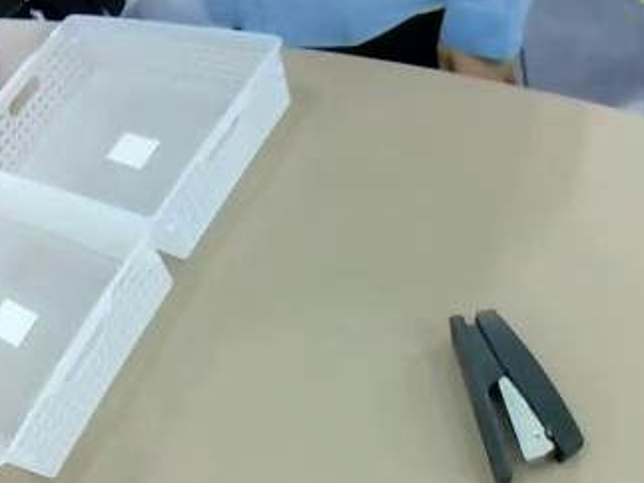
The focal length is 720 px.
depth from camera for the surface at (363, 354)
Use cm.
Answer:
52.3 centimeters.
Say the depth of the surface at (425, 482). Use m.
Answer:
0.458 meters.
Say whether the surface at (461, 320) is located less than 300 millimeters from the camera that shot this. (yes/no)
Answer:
No.
